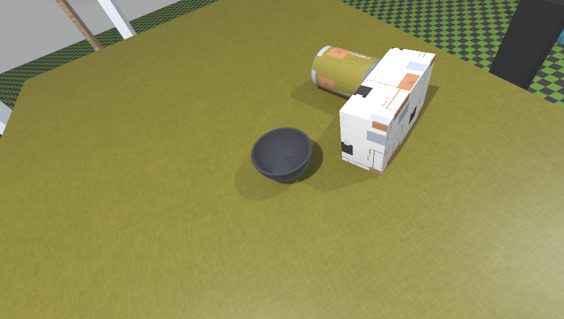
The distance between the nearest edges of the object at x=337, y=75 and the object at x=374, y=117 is 0.6 in.
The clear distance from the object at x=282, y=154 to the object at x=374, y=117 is 1.6 in.
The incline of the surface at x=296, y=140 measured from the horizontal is 68°.
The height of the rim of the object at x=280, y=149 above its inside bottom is 1.7 in.
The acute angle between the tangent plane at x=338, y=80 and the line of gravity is 20°.
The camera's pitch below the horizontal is 50°.
